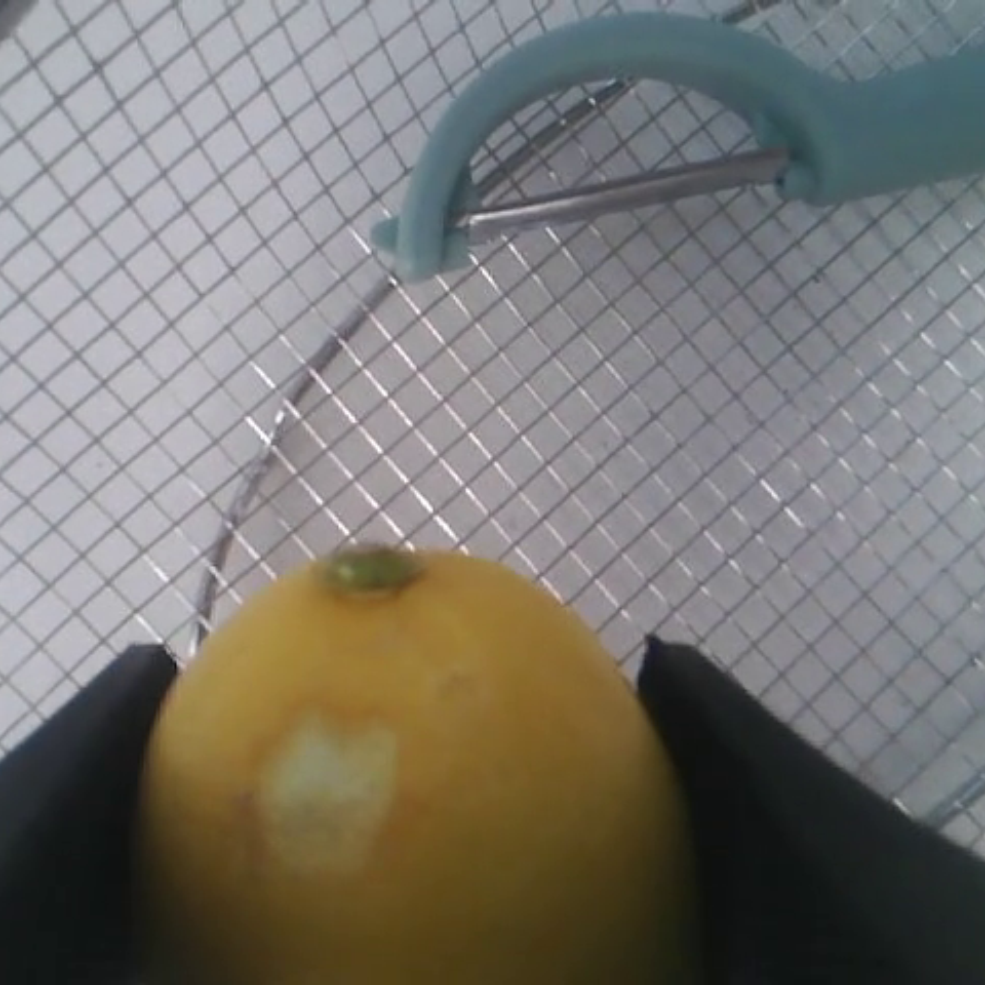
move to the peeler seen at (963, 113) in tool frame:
right by 3.4 inches, up by 2.5 inches, forward by 2.5 inches
